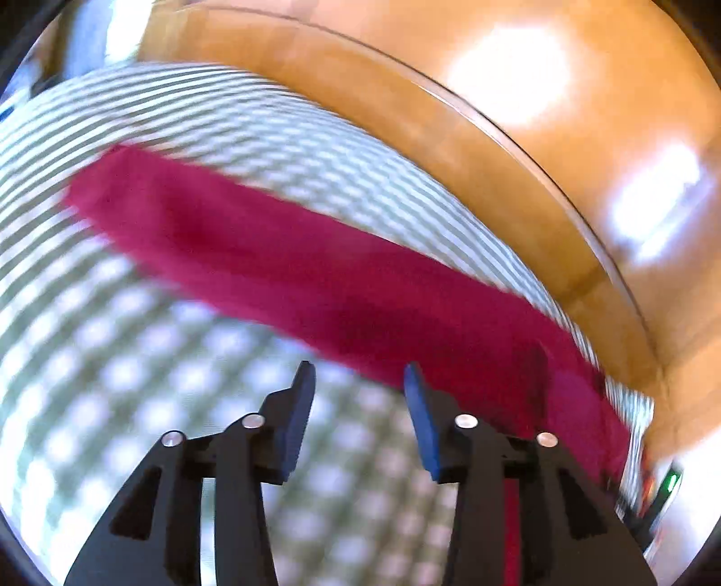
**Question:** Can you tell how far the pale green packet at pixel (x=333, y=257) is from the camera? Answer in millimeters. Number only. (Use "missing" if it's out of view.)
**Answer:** missing

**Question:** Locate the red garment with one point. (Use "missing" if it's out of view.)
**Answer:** (x=316, y=280)

